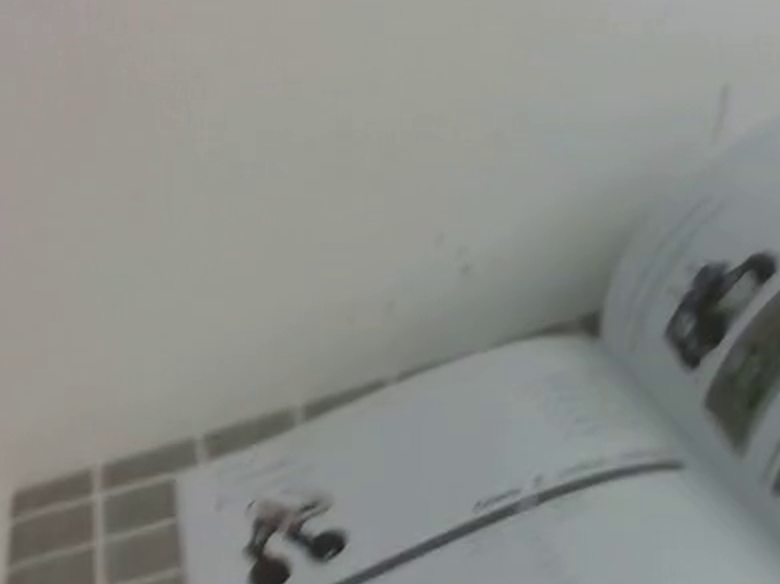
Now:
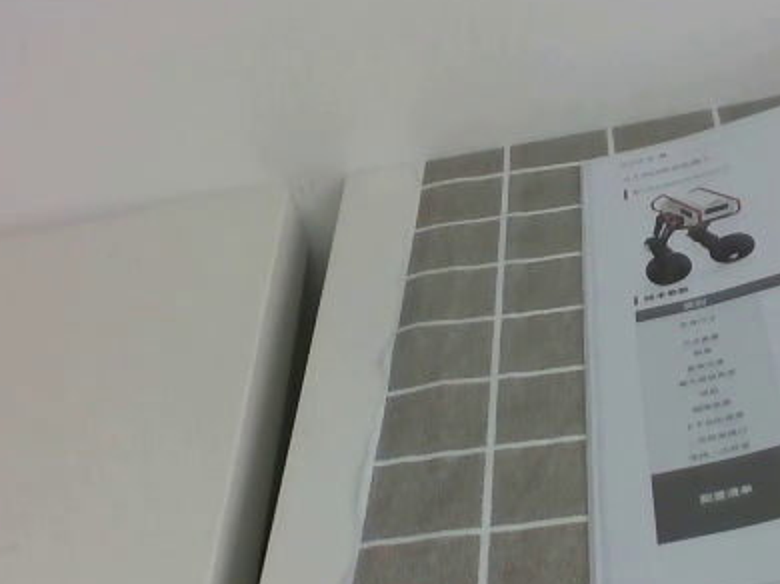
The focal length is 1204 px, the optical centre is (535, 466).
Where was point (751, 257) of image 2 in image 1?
[345, 551]
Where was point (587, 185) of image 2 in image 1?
[181, 498]
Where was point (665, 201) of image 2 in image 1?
[259, 505]
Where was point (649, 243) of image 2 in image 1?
[248, 549]
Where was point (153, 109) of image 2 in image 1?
out of view
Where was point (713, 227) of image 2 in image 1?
[307, 526]
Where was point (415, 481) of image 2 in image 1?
out of view
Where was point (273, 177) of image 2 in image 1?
out of view
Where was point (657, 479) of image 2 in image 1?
out of view
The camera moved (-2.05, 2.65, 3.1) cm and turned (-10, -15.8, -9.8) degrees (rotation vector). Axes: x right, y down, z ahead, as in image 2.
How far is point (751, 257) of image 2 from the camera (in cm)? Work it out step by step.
Match in image 1: (345, 551)
Lens distortion: small
With the camera's turn undone = (345, 551) rotated by (10, 15.8, 9.8) degrees = (685, 335)
Parallax in y = 335 − 257 = 78 px
Pixels from centre = 335 − 466 = -131 px
Depth = (focal length × move down − pixels from centre × move ahead) ÷ parallax = (1204 × 2.65 − (-131) × 3.1) ÷ 78 = (3190.6 − (-406.1)) ÷ 78 = 3596.7 ÷ 78 = 46.1 cm
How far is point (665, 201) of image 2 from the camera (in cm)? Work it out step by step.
Match in image 1: (259, 505)
Lens distortion: small
With the camera's turn undone = (259, 505) rotated by (10, 15.8, 9.8) degrees = (609, 276)
Parallax in y = 276 − 201 = 75 px
Pixels from centre = 276 − 466 = -190 px
Depth = (focal length × move down − pixels from centre × move ahead) ÷ parallax = (1204 × 2.65 − (-190) × 3.1) ÷ 75 = (3190.6 − (-589)) ÷ 75 = 3779.6 ÷ 75 = 50.4 cm
